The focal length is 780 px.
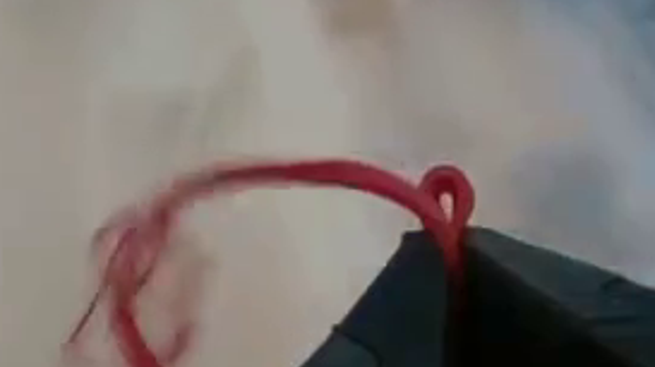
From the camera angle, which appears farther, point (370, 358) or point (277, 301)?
point (277, 301)

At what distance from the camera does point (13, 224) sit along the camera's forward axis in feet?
1.08

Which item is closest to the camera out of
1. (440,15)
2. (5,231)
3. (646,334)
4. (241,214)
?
(646,334)

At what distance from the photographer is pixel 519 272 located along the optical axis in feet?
0.27

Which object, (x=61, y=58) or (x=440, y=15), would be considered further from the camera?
(x=440, y=15)

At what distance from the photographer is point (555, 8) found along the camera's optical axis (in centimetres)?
54.4

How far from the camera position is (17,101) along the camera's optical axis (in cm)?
36.7

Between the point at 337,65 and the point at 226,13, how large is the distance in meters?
0.07

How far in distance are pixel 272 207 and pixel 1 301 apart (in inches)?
4.80

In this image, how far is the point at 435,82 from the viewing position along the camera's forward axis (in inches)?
18.02

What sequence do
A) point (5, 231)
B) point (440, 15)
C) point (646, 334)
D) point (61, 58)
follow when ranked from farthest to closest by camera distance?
point (440, 15)
point (61, 58)
point (5, 231)
point (646, 334)

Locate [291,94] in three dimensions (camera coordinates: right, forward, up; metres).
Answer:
(-0.019, 0.419, 0.048)

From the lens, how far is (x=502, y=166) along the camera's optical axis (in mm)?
430

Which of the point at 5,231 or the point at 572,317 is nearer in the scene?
the point at 572,317

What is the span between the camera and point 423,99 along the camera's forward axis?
445mm

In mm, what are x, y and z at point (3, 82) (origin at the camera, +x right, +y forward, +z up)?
(-152, 371, 48)

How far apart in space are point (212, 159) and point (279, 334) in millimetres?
94

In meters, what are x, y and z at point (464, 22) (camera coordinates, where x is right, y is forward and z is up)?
(0.090, 0.503, 0.106)

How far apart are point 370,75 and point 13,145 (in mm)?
194

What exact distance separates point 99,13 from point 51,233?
0.14 m

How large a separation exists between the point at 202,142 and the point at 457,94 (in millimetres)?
160

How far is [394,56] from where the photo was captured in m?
0.46

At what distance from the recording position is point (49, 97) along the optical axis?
0.37 metres
